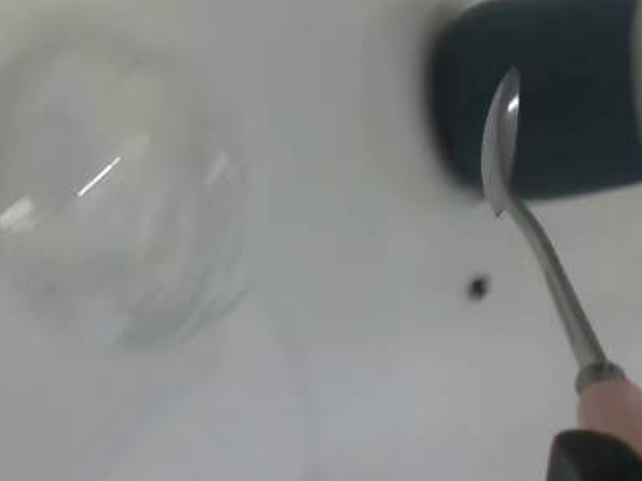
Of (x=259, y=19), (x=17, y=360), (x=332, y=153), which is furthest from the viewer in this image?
(x=332, y=153)

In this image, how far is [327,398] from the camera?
1.189ft

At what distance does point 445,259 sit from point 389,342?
64 mm

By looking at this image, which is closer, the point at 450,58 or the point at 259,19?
the point at 259,19

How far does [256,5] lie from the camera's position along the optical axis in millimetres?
341

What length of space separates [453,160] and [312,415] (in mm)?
150

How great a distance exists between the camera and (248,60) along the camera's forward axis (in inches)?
13.17

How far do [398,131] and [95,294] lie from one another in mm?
188

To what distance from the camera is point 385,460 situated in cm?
39.7

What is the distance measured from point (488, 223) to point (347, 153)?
0.131 metres

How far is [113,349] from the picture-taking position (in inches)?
10.72

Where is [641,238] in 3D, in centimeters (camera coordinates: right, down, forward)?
(22.3, -0.1, 72.7)

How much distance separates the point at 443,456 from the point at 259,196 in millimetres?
168

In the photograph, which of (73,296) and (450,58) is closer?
(73,296)

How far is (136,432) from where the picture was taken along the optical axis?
0.914ft

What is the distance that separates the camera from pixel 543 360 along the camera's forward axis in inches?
21.50

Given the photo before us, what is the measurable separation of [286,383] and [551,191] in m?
0.164

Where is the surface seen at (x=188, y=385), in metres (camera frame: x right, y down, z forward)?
(-0.039, 0.043, 0.298)

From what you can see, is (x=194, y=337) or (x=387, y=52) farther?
(x=387, y=52)

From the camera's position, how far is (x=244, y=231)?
1.070 feet

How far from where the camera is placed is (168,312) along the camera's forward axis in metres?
0.292

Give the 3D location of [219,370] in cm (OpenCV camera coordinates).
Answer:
(-3.1, 4.0, 31.1)

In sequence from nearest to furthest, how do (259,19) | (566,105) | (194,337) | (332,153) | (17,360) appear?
1. (17,360)
2. (194,337)
3. (259,19)
4. (332,153)
5. (566,105)
